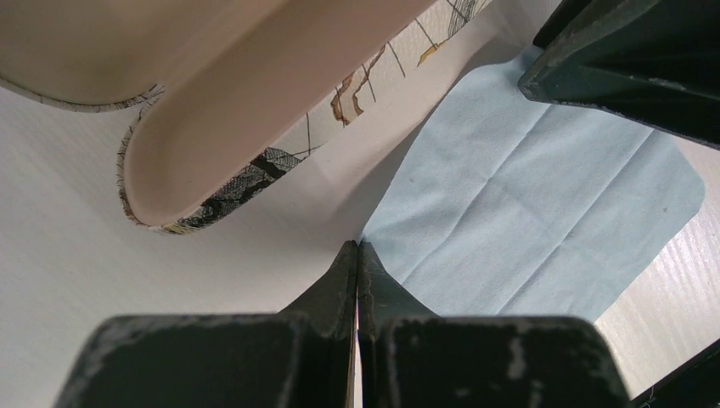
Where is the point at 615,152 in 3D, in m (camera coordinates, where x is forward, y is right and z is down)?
(0.163, 0.113, -0.025)

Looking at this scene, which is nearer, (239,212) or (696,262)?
(239,212)

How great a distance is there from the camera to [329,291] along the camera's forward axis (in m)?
0.092

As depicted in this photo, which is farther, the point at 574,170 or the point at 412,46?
the point at 574,170

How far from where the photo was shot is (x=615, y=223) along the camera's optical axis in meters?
0.173

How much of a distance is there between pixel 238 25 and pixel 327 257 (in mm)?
92

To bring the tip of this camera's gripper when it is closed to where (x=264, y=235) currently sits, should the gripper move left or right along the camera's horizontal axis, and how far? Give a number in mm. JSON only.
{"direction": "left", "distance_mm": 38}

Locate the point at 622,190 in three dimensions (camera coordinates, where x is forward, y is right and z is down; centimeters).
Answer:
(16.9, 12.1, -0.8)

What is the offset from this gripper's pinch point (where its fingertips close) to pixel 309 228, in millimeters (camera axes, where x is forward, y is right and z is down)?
(1, -20, -9)

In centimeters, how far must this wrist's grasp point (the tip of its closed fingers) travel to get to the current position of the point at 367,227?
1.0

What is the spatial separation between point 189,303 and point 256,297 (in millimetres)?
27

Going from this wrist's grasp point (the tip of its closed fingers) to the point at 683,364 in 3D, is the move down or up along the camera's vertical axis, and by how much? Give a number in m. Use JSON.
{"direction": "down", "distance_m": 0.072}

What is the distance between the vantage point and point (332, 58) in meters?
0.094

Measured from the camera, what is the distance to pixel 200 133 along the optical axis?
10.7cm

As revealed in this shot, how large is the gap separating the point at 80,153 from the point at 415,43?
0.402 feet

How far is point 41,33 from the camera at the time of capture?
110mm

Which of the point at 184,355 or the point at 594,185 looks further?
the point at 594,185

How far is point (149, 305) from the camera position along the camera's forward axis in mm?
147

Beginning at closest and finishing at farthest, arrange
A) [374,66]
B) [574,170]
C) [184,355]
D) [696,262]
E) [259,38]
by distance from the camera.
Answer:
1. [184,355]
2. [374,66]
3. [259,38]
4. [574,170]
5. [696,262]

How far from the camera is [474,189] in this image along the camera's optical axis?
15.7 cm

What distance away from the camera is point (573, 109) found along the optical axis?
155mm

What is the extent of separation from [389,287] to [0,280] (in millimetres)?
148

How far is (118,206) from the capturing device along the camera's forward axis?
0.136 m

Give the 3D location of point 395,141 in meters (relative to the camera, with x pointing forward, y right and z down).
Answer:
(0.147, 0.013, -0.026)

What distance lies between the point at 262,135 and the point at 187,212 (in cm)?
2.6

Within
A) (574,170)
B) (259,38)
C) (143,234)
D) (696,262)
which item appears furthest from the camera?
(696,262)

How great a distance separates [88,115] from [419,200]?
126 millimetres
